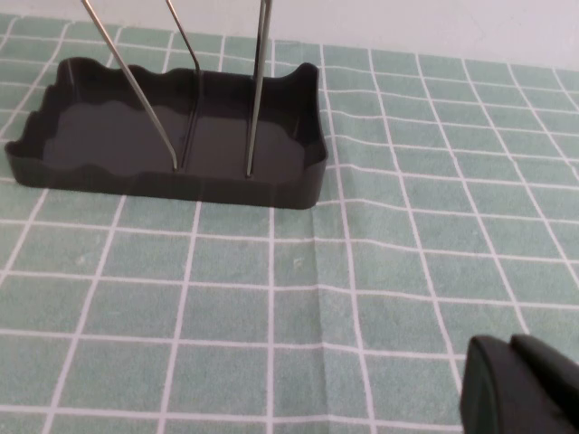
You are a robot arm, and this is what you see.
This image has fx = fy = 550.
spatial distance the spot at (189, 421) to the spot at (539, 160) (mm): 347
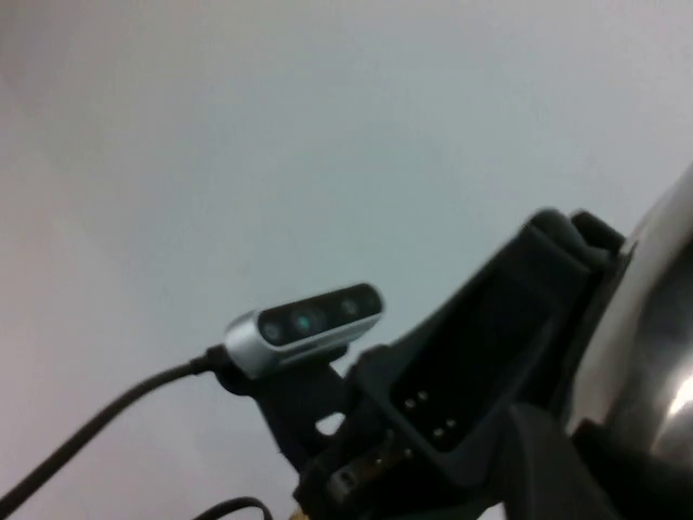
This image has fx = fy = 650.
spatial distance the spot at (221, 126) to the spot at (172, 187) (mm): 81
